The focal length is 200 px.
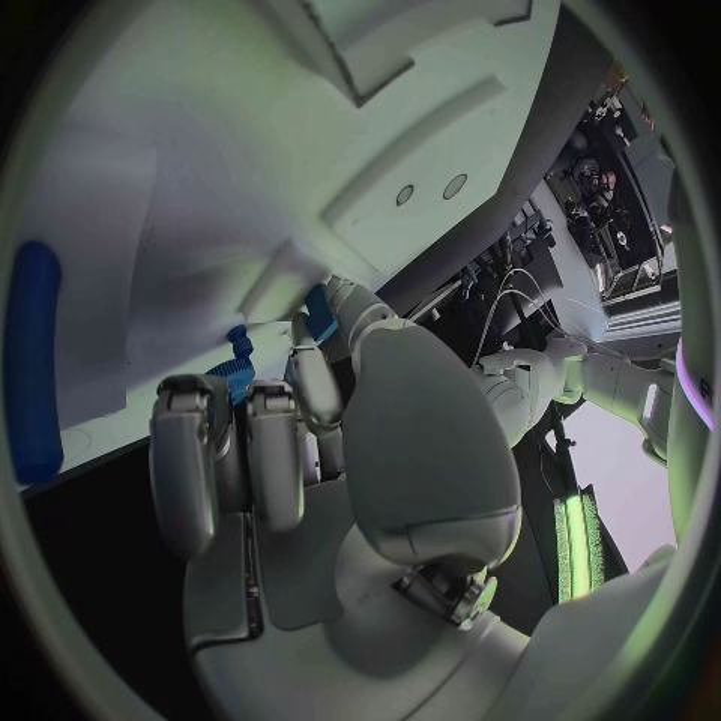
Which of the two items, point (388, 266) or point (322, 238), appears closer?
point (322, 238)

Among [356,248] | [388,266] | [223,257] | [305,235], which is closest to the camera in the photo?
[223,257]

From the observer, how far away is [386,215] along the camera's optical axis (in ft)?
0.351

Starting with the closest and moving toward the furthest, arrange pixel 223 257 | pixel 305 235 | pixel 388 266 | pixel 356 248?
pixel 223 257
pixel 305 235
pixel 356 248
pixel 388 266

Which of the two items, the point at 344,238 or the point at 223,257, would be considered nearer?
the point at 223,257

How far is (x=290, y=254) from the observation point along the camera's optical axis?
9.4cm

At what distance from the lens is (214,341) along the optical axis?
0.379 ft

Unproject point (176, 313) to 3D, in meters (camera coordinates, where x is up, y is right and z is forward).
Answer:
(0.018, -0.085, 0.073)

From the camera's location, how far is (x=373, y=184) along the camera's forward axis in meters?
0.081

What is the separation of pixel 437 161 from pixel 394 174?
0.100 ft

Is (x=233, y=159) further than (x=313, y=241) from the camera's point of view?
No

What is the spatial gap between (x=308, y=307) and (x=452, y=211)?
147mm

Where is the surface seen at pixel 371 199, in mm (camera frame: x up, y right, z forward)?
(64, 9, 88)

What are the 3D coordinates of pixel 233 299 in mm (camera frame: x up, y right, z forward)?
(27, -67, 99)

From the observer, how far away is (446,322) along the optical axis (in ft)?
7.509

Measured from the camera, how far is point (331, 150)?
0.061 m

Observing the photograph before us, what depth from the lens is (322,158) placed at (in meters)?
0.062

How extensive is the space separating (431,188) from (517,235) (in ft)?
5.012

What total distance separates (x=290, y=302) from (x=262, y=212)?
6.5 cm

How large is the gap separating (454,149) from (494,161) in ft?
0.241

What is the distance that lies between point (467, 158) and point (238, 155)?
129 mm

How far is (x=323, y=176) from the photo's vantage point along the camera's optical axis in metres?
0.070

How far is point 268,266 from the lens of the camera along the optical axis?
0.315ft
